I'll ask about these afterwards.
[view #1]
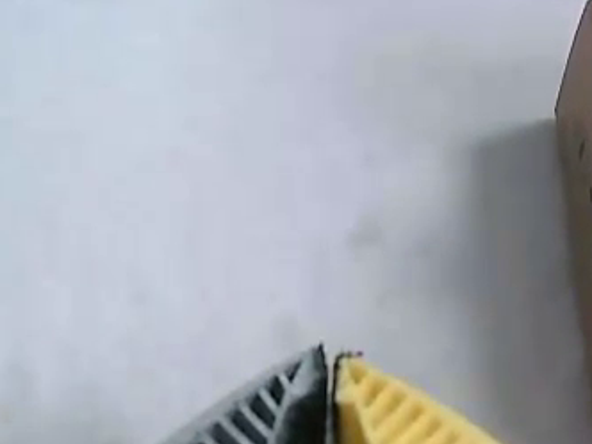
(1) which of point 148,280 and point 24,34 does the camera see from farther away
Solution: point 24,34
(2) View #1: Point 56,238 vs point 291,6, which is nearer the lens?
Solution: point 56,238
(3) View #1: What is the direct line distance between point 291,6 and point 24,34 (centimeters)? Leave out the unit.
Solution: 10.4
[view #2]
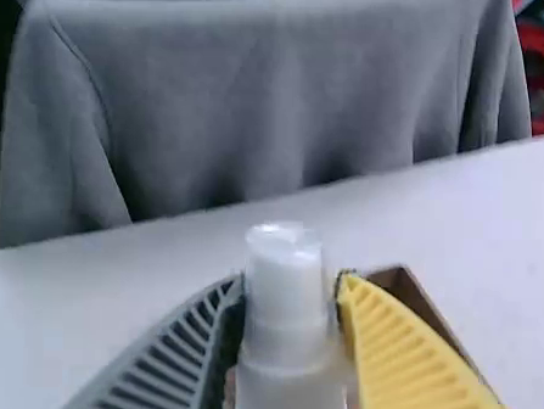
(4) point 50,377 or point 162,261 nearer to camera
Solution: point 50,377
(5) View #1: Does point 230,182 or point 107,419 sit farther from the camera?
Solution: point 230,182
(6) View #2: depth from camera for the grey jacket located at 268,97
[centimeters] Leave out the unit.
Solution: 50.6
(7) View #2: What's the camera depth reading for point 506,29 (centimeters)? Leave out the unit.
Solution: 56.7
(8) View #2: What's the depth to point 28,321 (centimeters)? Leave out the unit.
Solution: 46.0
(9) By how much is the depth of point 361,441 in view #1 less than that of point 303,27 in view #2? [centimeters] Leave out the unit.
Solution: 36.2
